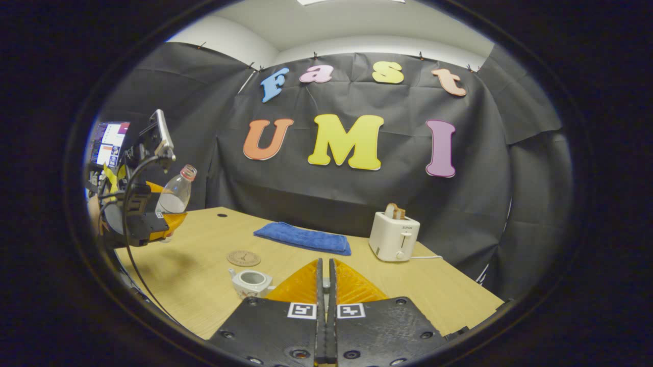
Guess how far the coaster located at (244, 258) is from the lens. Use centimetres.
40.9 cm
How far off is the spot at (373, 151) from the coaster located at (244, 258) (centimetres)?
69.5 cm
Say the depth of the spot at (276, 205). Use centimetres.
89.1 cm
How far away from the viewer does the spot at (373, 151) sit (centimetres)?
71.4 cm
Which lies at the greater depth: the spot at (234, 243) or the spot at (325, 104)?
The spot at (325, 104)
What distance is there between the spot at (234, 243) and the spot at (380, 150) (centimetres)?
73.1 cm
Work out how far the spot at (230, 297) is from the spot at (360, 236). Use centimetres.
66.4 cm
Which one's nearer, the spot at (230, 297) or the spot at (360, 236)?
The spot at (230, 297)
